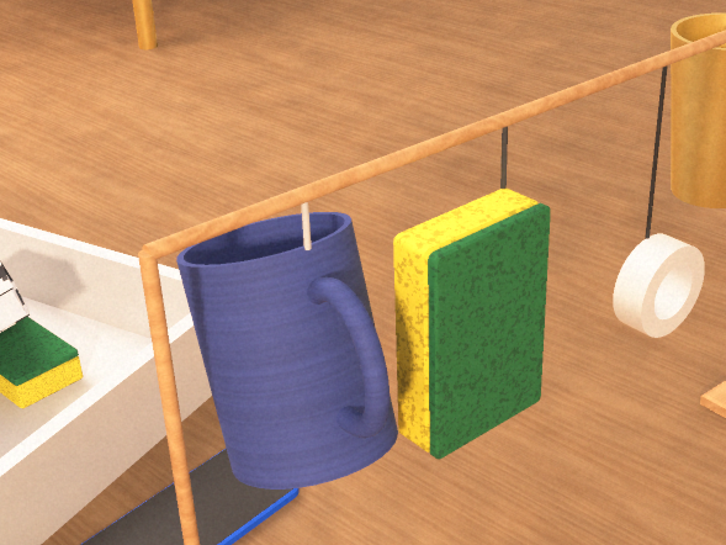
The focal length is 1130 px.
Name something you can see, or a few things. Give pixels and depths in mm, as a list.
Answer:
- phone [154, 539]: 774 mm
- sponge [470, 318]: 494 mm

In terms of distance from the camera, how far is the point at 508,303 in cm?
50.8

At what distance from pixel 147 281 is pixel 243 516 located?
0.417 meters

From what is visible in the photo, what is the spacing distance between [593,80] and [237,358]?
212 millimetres

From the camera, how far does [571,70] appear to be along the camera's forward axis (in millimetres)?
1550

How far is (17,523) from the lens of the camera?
0.759 metres

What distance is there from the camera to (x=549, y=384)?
92.7cm

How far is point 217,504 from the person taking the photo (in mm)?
802

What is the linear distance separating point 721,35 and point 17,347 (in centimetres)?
62.5

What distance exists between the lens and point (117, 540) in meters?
0.774

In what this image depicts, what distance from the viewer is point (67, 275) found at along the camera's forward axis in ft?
3.359

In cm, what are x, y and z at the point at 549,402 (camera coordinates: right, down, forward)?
(14.9, 10.4, 90.5)

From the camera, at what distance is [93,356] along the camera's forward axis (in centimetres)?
98.1

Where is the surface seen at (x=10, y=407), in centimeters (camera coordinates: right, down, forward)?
(-28.9, 11.0, 92.1)
